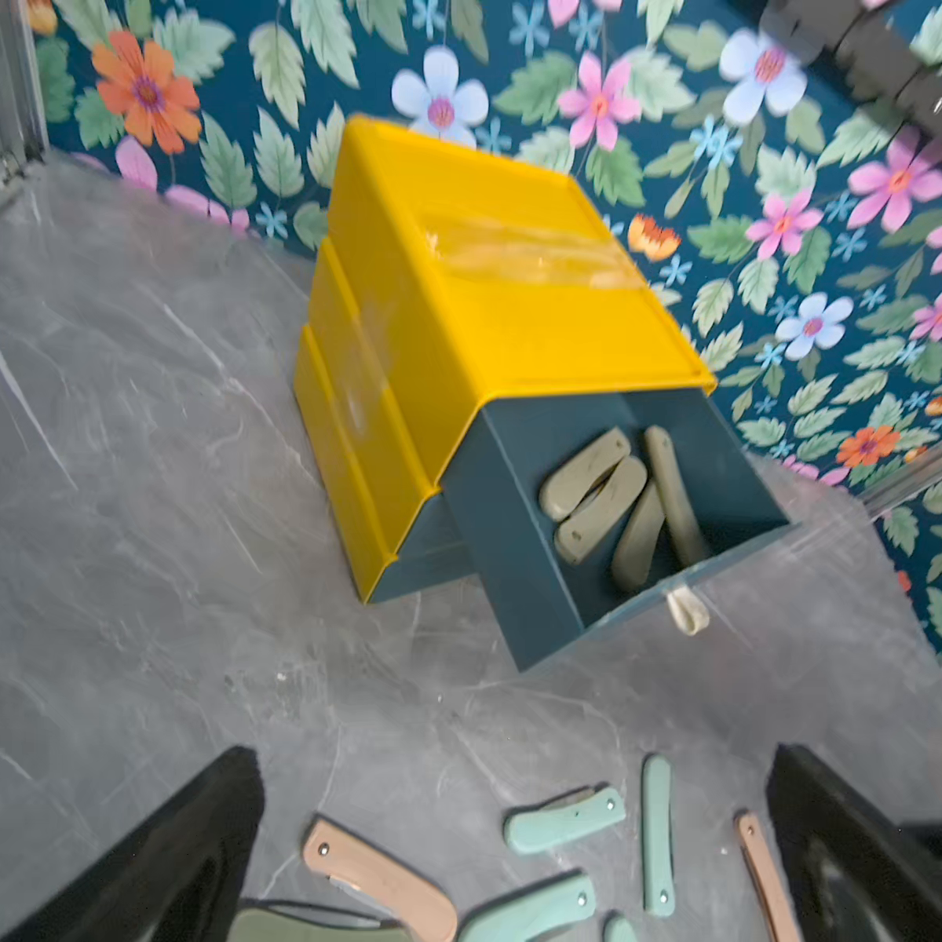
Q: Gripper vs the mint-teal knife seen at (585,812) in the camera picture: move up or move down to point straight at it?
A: down
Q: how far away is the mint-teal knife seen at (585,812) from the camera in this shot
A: around 37 cm
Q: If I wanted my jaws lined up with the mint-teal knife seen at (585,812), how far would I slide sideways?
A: 4 cm right
